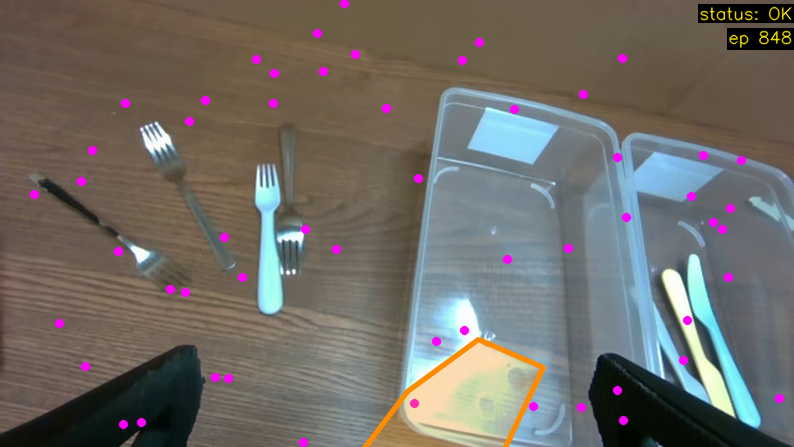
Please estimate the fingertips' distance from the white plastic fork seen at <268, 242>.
32.3 cm
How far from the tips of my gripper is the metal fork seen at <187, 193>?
38.8 cm
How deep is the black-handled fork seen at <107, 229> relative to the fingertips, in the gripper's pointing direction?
26.5 cm
